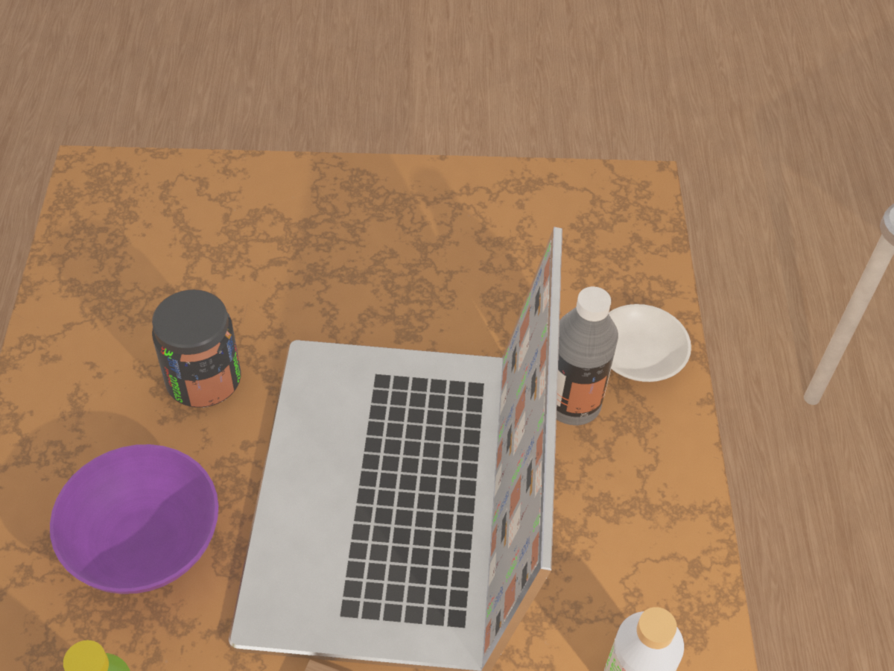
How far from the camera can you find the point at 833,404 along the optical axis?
6.920 feet

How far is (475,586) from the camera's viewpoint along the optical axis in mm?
1071

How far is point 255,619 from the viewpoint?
1046 mm

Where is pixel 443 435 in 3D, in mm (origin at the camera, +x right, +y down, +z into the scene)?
(-3, 98, 1167)

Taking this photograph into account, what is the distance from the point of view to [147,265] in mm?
1301

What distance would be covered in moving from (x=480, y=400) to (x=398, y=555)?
0.188 m

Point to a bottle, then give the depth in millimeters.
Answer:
(647, 643), 941 millimeters

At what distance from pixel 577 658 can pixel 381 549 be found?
0.655 ft

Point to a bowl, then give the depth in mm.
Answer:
(134, 519), 1110 mm

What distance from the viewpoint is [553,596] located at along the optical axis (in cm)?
108.1

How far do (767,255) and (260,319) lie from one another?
134.7 centimetres

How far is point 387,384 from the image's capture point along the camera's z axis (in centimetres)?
120.0

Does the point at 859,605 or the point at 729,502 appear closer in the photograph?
the point at 729,502

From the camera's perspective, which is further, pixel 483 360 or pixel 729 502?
pixel 483 360

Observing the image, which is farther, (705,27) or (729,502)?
(705,27)

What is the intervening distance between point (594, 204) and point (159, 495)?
59.4 cm

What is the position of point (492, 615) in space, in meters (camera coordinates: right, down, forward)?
(0.039, 0.239, 1.016)

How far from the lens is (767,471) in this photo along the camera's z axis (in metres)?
2.021

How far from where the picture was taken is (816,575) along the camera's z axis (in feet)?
6.256
